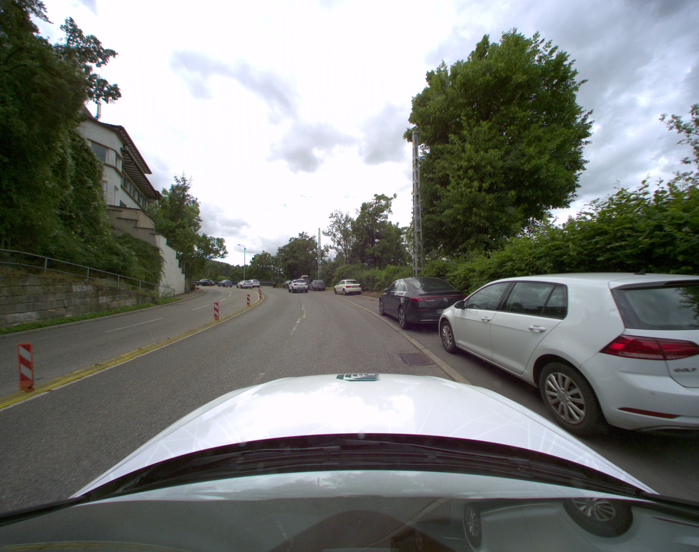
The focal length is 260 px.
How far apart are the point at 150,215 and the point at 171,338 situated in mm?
25390

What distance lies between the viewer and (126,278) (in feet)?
56.7

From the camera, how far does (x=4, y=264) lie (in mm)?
10457

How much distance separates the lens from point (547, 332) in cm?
268

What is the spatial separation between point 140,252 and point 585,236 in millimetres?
25281

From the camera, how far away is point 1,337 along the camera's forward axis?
8.30m

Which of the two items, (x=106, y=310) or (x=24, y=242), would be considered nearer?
(x=24, y=242)

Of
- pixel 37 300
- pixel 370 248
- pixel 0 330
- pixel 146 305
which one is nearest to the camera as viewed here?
pixel 0 330

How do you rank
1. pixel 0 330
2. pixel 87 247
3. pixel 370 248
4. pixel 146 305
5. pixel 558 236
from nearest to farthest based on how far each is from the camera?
1. pixel 558 236
2. pixel 0 330
3. pixel 87 247
4. pixel 146 305
5. pixel 370 248

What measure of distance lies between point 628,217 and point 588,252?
738mm

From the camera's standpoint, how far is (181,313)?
13575 millimetres

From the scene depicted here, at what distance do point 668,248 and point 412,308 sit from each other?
4533 mm

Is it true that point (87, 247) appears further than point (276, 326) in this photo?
Yes

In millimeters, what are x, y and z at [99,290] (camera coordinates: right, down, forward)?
(-12598, 772, 12937)

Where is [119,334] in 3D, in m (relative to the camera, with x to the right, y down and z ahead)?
(-7.26, 1.82, 8.07)

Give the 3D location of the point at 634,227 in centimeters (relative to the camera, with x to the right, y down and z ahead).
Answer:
(367, -61, 342)

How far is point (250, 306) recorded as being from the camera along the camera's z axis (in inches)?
586

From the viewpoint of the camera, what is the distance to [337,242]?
45901 mm

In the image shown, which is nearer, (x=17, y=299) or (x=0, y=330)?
(x=0, y=330)

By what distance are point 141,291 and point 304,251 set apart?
91.3ft

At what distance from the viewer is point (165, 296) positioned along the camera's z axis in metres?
19.2

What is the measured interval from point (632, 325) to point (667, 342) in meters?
0.21

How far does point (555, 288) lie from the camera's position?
9.36ft
